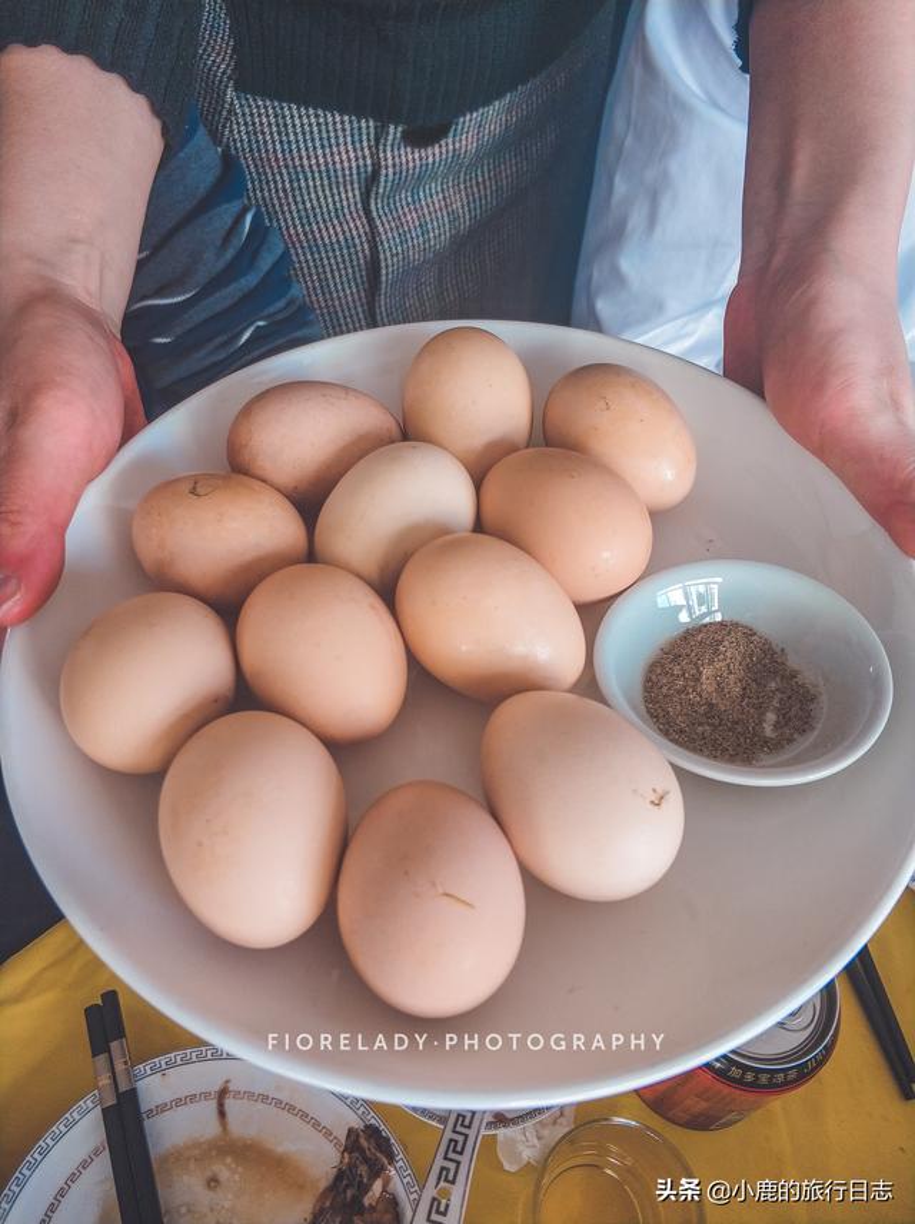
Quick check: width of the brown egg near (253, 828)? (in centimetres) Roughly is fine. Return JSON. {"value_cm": 5}
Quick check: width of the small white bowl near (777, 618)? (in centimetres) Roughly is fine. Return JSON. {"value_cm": 9}
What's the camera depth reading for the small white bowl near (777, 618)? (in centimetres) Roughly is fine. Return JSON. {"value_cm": 41}
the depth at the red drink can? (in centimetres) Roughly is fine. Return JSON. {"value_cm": 38}
